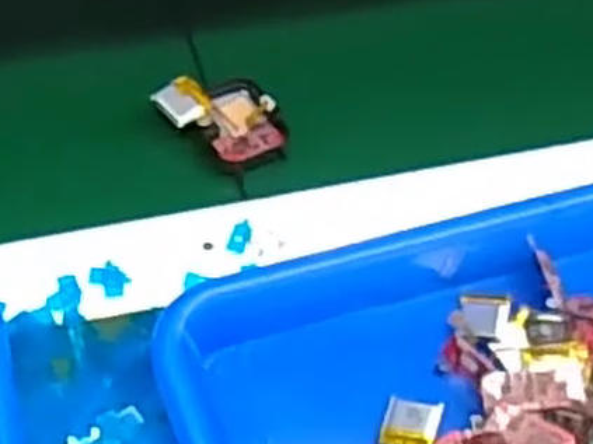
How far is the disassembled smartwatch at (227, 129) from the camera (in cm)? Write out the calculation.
Opposite edges: (179, 76), (279, 158)
Real span ≈ 5.6 cm
Span in pixels = √((279 - 179)² + (158 - 76)²) = 129 px
Focal length ≈ 1040 px
Distance from the camera = focal length · real span / span in pixels = 1040 · 5.6 / 129 = 45.1 cm
